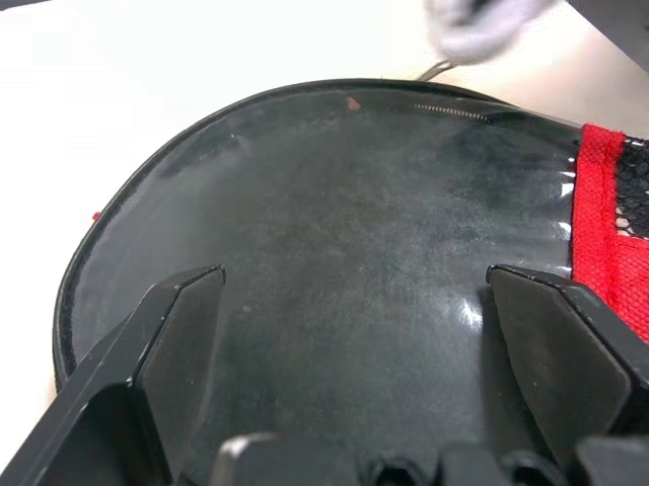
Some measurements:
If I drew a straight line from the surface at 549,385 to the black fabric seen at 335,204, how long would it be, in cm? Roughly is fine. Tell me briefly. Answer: About 8cm apart.
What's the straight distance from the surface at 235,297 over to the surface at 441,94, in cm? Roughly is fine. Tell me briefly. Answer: I'd say 11cm.
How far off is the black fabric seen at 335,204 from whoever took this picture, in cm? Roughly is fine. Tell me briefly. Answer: About 13cm.
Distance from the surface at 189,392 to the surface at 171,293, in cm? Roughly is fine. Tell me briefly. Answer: 2cm or so.
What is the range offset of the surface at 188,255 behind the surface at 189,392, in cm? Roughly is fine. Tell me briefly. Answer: My estimate is 5cm.
